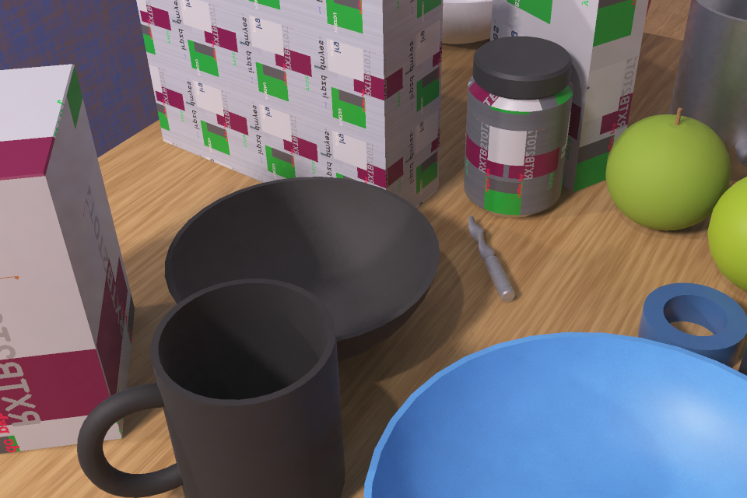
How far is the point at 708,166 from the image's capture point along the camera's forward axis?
0.513m

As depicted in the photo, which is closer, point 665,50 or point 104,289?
point 104,289

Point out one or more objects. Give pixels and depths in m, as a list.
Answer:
- bowl (315, 251): 0.531 m
- mug (236, 363): 0.414 m

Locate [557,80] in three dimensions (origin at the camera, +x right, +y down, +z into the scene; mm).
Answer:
(105, -96, 514)

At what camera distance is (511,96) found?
20.31 inches

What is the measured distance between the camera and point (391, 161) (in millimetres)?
532

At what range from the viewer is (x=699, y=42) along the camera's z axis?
565 millimetres

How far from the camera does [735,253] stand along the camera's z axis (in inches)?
18.80

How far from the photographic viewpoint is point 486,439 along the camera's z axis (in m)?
0.407

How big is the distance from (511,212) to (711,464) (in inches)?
8.34

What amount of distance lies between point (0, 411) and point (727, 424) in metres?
0.327

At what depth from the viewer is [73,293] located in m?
0.377

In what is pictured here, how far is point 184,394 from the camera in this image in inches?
13.25

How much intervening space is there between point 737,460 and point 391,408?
159mm

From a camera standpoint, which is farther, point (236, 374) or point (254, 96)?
point (254, 96)

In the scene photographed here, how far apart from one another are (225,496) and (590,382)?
0.174 meters

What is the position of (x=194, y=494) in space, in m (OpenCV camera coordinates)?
(-0.075, 0.103, 0.379)
